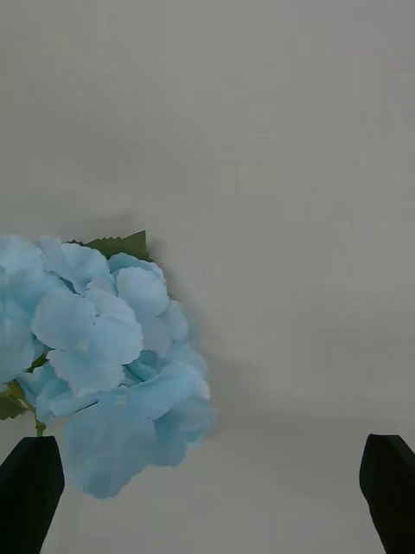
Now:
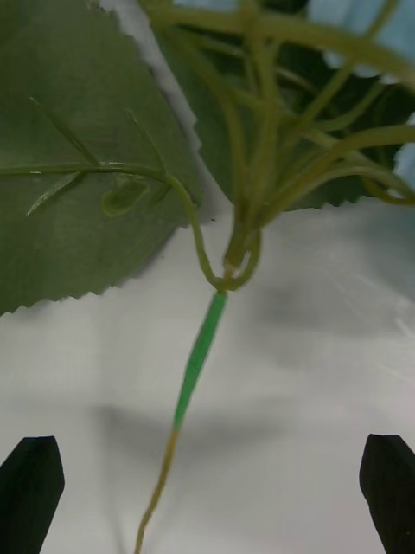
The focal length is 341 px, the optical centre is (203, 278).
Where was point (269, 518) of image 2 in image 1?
[124, 538]
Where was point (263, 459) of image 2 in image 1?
[110, 499]
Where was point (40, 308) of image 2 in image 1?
out of view
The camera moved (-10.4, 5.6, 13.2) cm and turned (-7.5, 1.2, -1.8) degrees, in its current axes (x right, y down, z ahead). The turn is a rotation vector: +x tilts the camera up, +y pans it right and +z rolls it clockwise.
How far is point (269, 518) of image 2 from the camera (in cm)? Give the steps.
In image 1: (124, 538)
Lens distortion: too large to triangulate
Estimated depth ≈ 15.5 cm
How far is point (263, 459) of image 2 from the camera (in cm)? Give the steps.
In image 1: (110, 499)
Lens distortion: small
Without the rotation = (110, 499) rotated by (7.5, -1.2, 1.8) degrees = (103, 438)
Parallax in x = 103 − 263 = -160 px
Pixels from centre = 103 − 203 = -100 px
Depth = (focal length × move right − pixels from centre × move ahead) ÷ parallax = (341 × (-10.4) − (-100) × 13.2) ÷ (-160) = (-3546.4 − (-1320)) ÷ (-160) = -2226.4 ÷ (-160) = 13.9 cm
